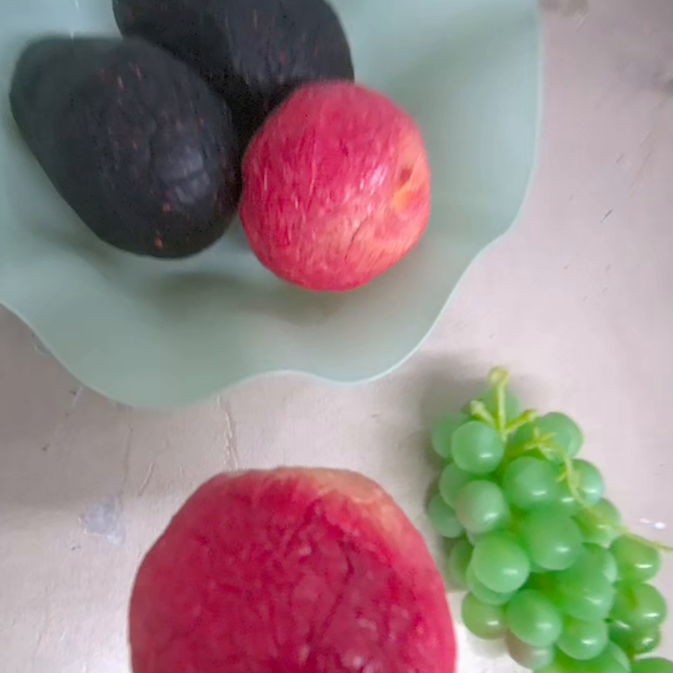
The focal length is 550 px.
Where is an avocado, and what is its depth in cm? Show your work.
Position in the image: (123, 122)
Edge pixels: (60, 194), (200, 77)
Span in pixels = √((200 - 60)² + (194 - 77)²) = 182 px
Actual span ≈ 5.5 cm
Distance from the camera = focal length × actual span / span in pixels = 550 × 5.5 / 182 = 16.6 cm
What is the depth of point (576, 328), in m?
0.26
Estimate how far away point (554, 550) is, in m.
0.18
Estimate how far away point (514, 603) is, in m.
0.20
